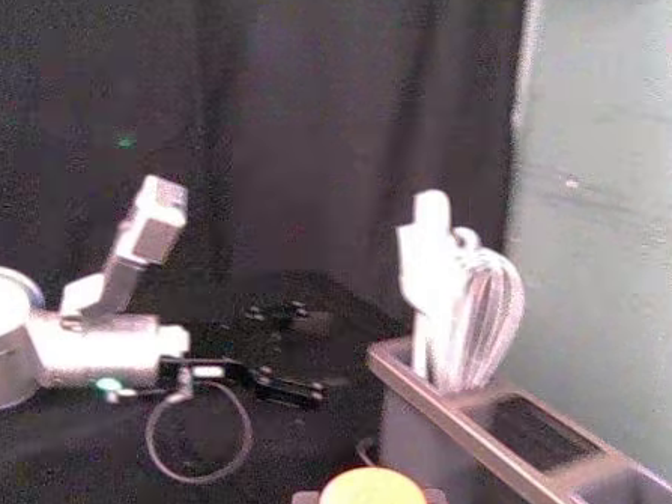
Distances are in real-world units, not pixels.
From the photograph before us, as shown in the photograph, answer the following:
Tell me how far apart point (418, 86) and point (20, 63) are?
54.9cm

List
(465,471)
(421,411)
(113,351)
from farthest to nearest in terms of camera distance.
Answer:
(113,351) → (465,471) → (421,411)

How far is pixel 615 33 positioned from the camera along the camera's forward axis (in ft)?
2.691

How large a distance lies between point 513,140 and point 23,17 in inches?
28.07

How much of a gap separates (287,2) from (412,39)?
197 mm

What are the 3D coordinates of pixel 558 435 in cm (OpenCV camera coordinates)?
(12.0, 9.9, 31.3)

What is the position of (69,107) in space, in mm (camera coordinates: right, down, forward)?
(-336, -182, 754)

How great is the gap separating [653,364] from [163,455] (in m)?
0.679

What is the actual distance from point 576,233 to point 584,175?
89 mm

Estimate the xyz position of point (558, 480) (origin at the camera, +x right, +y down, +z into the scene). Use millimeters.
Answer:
(104, 107, 269)

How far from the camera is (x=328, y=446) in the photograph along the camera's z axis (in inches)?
21.35

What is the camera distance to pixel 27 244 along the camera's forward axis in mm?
795

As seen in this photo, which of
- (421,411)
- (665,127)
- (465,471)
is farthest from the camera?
(665,127)

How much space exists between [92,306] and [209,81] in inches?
19.29

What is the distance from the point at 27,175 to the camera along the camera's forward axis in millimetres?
764

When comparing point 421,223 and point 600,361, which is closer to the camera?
point 421,223

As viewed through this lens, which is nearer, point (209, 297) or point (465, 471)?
point (465, 471)

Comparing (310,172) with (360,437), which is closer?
(360,437)

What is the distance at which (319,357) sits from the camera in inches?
27.79

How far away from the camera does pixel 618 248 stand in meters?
0.852

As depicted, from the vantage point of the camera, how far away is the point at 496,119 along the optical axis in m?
0.955

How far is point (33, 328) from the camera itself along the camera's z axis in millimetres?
411

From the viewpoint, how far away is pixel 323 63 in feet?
2.874
